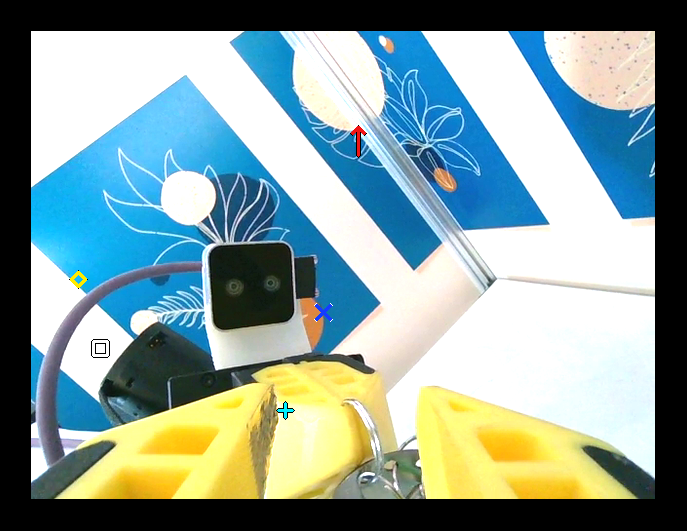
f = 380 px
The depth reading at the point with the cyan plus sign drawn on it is 118 millimeters.
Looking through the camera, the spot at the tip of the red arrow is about 832 millimeters away.
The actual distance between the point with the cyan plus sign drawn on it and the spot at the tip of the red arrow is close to 794 millimeters.
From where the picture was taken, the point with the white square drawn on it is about 714 millimeters away.
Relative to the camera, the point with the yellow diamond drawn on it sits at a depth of 699 millimeters.
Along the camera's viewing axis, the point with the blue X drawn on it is 831 millimeters out.
